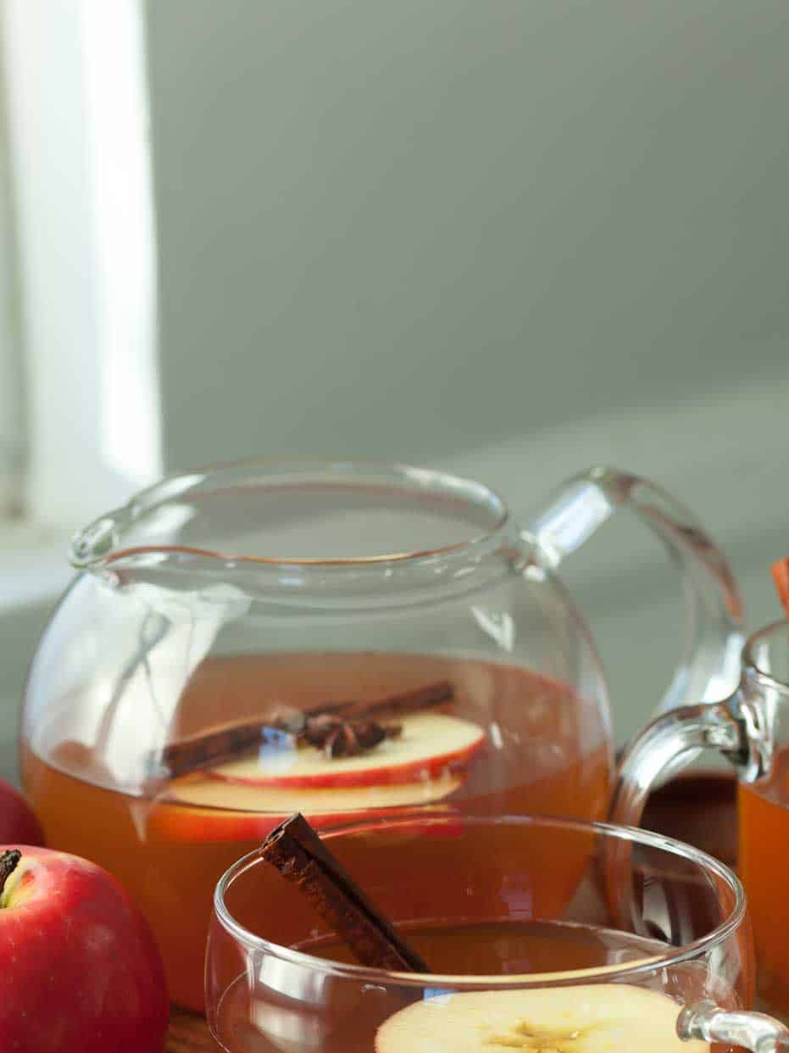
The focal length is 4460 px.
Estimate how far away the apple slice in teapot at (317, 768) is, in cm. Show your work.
Endpoints: (220, 779), (484, 735)
Real size ≈ 6.3 cm
Size in the image = √((484 − 220)² + (779 − 735)²) = 268 px
Depth = focal length × real size / size in the image = 4460 × 6.3 / 268 = 104.8 cm
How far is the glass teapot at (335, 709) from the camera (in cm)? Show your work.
Endpoints: (26, 687), (732, 687)
Real size ≈ 16.8 cm
Size in the image = 732 − 26 = 706 px
Depth = focal length × real size / size in the image = 4460 × 16.8 / 706 = 106.1 cm
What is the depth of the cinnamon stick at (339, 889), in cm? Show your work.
Endpoints: (286, 820), (419, 974)
Real size ≈ 4.5 cm
Size in the image = √((419 − 286)² + (974 − 820)²) = 203 px
Depth = focal length × real size / size in the image = 4460 × 4.5 / 203 = 98.9 cm
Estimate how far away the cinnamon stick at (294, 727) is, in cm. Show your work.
Endpoints: (163, 757), (450, 703)
Real size ≈ 6.9 cm
Size in the image = √((450 − 163)² + (757 − 703)²) = 292 px
Depth = focal length × real size / size in the image = 4460 × 6.9 / 292 = 105.4 cm
